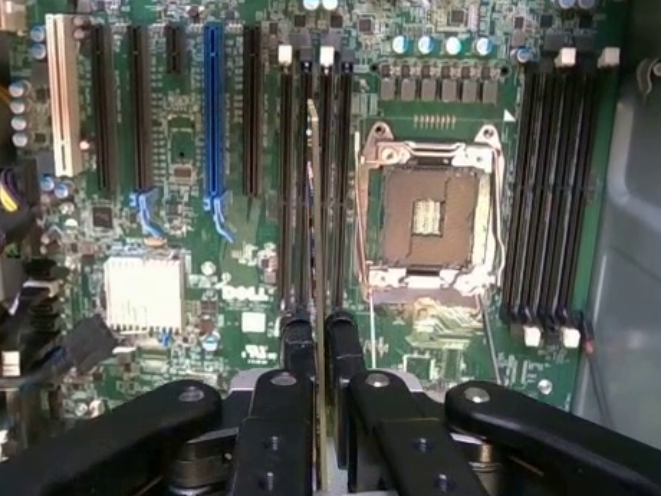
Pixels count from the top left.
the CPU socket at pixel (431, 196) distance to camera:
30cm
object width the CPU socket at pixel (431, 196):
8cm
